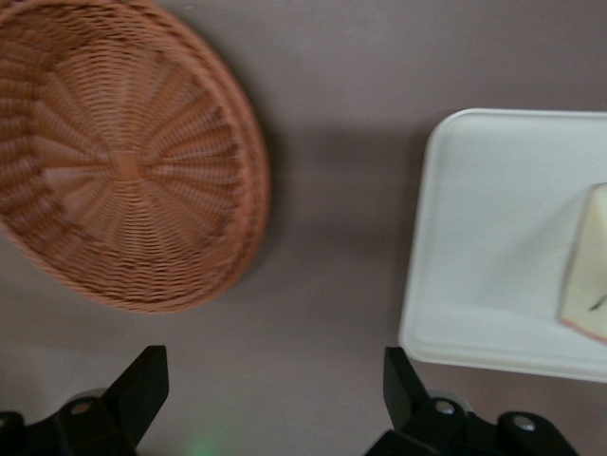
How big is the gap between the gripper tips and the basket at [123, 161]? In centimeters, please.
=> 29.3 cm
